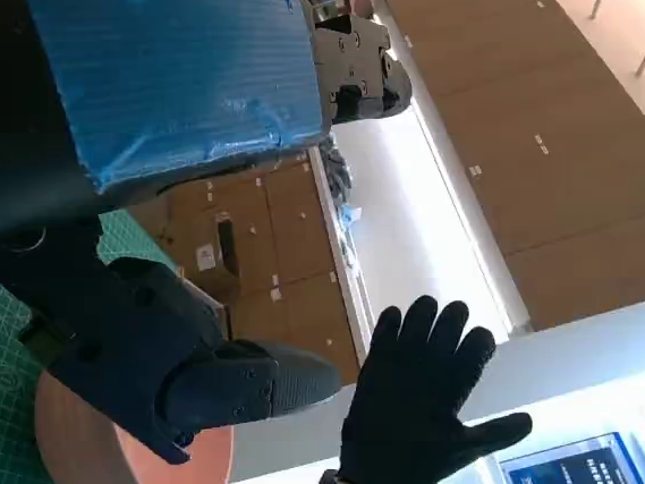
<question>camera to point (x=582, y=239) distance pls
[A] 0.92 m [B] 1.65 m</question>
<answer>B</answer>
<question>please estimate depth for point (x=418, y=13)
[A] 4.93 m [B] 2.54 m</question>
<answer>B</answer>
<question>Depth reading at point (x=184, y=246)?
[A] 3.94 m [B] 0.91 m [C] 1.90 m</question>
<answer>C</answer>
